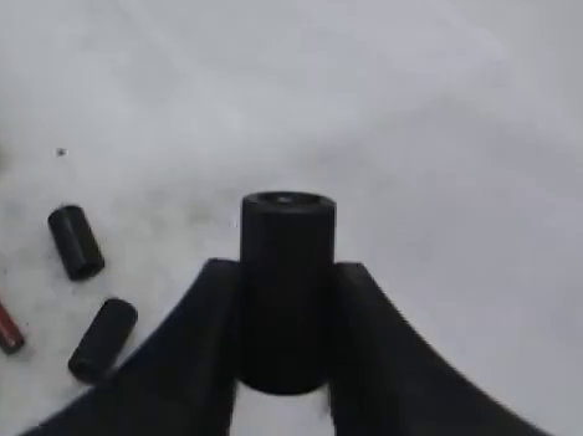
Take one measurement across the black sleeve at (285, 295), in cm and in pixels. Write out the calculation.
True size ≈ 3.5 cm
Edge pixels: (282, 394), (289, 192)
Apparent size = sqrt((289 - 282)^2 + (394 - 192)^2) = 202 px
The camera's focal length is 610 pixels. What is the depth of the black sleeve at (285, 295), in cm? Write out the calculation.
Distance = focal length * true size / apparent size = 610 * 3.5 / 202 = 10.6 cm
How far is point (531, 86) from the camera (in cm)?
64.2
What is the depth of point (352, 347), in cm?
9.1
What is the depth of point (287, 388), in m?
0.10
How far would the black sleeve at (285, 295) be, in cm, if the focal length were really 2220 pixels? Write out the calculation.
Distance = focal length * true size / apparent size = 2220 * 3.5 / 202 = 38.5 cm
